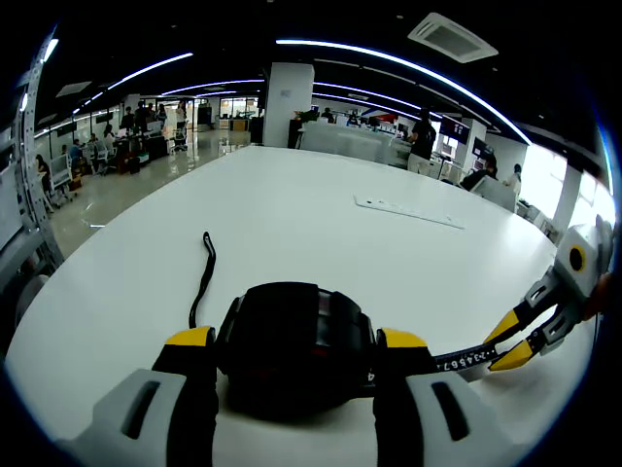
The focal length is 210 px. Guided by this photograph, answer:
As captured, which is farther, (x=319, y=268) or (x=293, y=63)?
(x=293, y=63)

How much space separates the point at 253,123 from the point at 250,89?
4.078 ft

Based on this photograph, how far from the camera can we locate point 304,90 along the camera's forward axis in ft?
13.71

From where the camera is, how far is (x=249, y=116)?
496.4 centimetres

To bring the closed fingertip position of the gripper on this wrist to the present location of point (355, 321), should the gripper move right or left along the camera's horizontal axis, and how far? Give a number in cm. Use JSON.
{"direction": "right", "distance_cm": 2.0}

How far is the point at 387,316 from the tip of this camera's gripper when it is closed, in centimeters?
10.3

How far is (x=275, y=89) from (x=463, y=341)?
5.59 m

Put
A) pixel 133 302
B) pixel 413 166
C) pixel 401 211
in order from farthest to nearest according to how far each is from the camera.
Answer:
pixel 413 166 > pixel 401 211 > pixel 133 302

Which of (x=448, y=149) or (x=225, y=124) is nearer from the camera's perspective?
(x=448, y=149)

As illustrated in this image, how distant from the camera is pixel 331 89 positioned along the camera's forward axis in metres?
4.81

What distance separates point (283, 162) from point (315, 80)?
18.891ft

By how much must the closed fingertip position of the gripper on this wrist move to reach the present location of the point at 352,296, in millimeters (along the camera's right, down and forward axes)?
(46, 4, 85)

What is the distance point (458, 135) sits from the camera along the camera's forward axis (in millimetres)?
2475

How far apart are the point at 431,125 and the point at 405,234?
295.8cm

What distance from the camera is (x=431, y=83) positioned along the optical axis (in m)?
3.23

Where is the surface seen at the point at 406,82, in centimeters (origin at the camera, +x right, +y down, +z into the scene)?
(259.8, -388.4, 361.6)

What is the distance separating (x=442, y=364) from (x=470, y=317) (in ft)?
0.33

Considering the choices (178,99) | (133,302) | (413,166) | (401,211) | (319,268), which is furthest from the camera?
(178,99)

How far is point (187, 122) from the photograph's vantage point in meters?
4.34

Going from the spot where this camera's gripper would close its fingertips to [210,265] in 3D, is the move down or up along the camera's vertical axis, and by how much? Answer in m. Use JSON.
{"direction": "up", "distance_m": 0.027}

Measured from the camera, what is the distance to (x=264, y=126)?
4.59 m

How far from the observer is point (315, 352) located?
0.07m

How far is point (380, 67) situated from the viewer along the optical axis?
344.6cm

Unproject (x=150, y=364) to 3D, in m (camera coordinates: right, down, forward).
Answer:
(-0.122, 0.102, 0.103)

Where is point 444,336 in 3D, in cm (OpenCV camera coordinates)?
(14.5, 10.3, 15.6)

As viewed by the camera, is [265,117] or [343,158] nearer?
[343,158]

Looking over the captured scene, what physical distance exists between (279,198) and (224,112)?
20.169 feet
